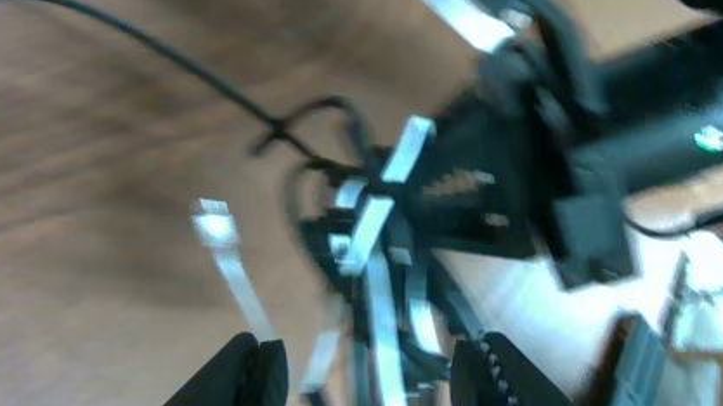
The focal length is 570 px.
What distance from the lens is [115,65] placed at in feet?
1.142

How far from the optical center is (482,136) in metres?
0.198

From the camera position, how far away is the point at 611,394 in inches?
20.90

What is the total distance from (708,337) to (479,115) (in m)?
2.750

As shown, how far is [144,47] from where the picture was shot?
0.364 m

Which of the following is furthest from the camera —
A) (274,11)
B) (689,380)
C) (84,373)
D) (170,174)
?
(689,380)

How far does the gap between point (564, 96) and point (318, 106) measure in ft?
0.896

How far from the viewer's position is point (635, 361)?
0.570 m

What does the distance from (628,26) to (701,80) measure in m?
0.699

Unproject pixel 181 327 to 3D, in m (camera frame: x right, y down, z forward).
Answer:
(-0.102, 0.070, 0.327)

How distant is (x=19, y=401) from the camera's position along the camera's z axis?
27.1cm

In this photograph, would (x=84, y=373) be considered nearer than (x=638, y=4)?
Yes

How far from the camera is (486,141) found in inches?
7.82

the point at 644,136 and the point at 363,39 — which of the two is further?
the point at 363,39

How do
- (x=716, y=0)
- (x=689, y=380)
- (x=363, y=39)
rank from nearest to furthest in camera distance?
(x=716, y=0) → (x=363, y=39) → (x=689, y=380)

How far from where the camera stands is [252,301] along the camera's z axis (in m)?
0.359

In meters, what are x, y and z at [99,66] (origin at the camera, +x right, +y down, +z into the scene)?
(-0.161, -0.084, 0.342)

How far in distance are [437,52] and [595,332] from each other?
1.074ft

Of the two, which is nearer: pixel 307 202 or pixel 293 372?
pixel 293 372

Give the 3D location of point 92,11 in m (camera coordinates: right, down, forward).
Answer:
(-0.170, -0.121, 0.350)

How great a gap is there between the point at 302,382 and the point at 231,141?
0.540 ft

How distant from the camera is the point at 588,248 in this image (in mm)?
190

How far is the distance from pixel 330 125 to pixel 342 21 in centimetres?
11.0
